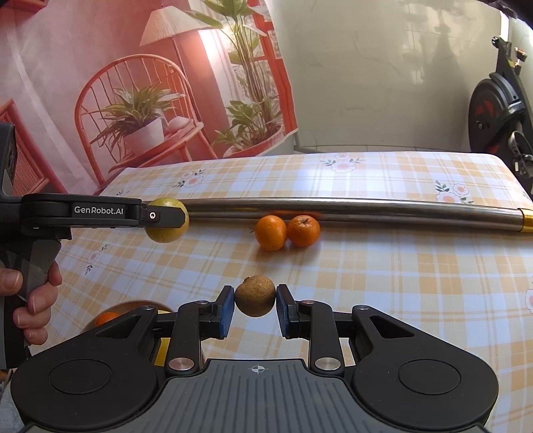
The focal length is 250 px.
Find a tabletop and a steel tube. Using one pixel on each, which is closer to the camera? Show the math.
Tabletop: pixel (400, 283), depth ≈ 20.8 cm
Steel tube: pixel (333, 208), depth ≈ 27.1 cm
Compare the depths: 20.8 < 27.1
Answer: tabletop
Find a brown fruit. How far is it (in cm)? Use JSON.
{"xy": [256, 295], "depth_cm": 12.8}
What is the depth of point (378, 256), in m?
0.237
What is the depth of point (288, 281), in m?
0.249
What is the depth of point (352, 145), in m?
1.290
